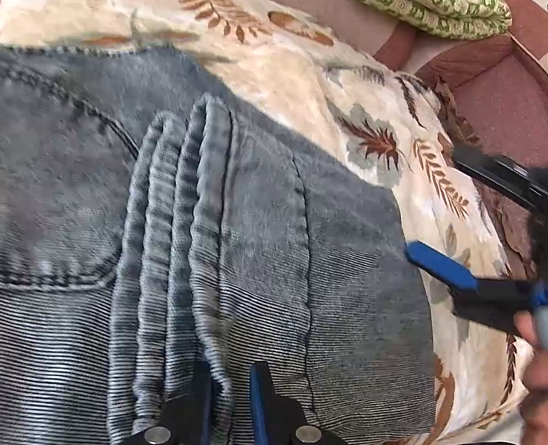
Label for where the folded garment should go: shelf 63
Operator: What's the length of the vector from the leaf-patterned blanket near 283,55 to the surface at 136,389? Give it in cm.
Robot: About 32.4 centimetres.
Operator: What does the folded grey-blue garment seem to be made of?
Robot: It seems to be made of denim-like fabric.
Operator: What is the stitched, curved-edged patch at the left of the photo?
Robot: A pocket
Operator: Estimate how far from the lens the surface at 15,93 is. Give it in cm.
Robot: About 11.5 centimetres.
Operator: For this image, determine the depth of the surface at 136,389. Give it in cm.
Robot: About 9.4 centimetres.
Operator: Could you check which is nearer to the camera, the surface at 297,13 or the leaf-patterned blanket near 283,55?
Robot: The leaf-patterned blanket near 283,55.
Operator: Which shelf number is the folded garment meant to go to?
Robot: Shelf 63
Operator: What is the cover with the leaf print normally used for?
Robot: Covering a bed or seat
